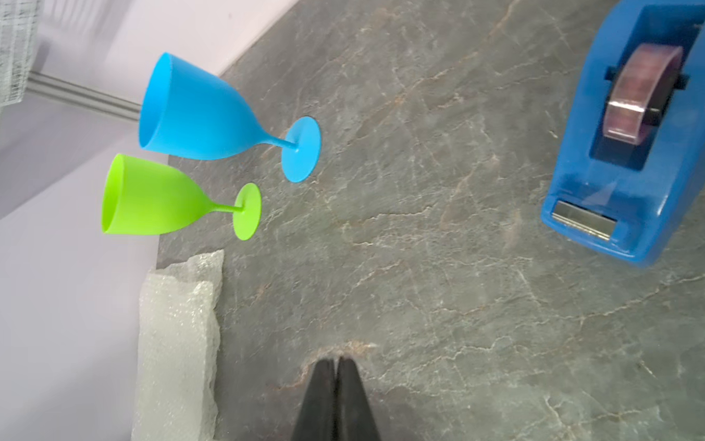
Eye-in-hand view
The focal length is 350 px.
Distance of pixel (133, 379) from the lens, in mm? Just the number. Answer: 720
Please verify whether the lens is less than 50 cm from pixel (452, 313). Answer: Yes.
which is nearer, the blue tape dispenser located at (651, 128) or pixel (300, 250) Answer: blue tape dispenser located at (651, 128)
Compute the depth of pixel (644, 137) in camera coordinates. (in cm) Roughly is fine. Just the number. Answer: 16
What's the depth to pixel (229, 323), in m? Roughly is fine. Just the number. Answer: 0.48
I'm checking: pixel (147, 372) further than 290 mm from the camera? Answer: Yes.
